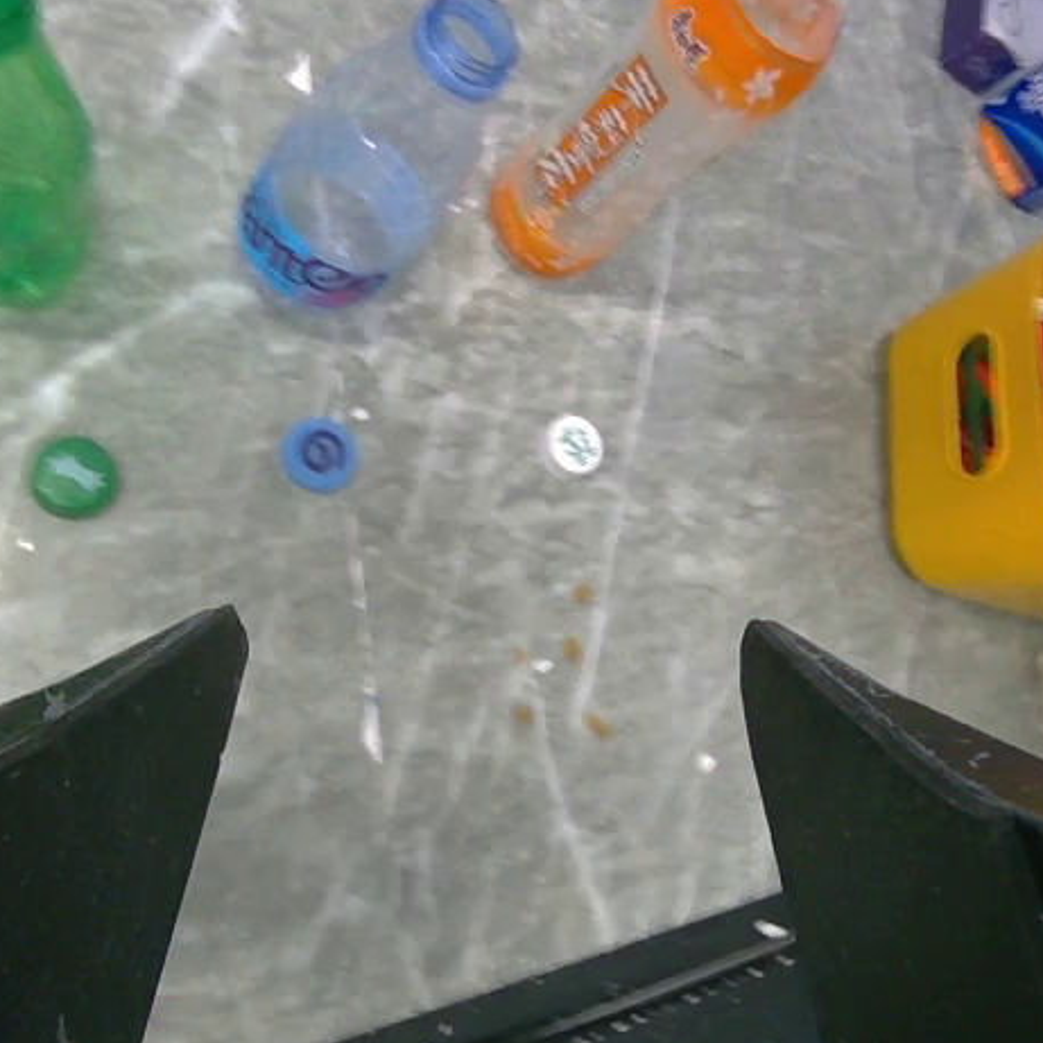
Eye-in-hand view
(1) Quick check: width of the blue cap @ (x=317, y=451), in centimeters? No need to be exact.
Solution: 3 cm
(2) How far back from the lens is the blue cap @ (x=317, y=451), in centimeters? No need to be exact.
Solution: 37 cm
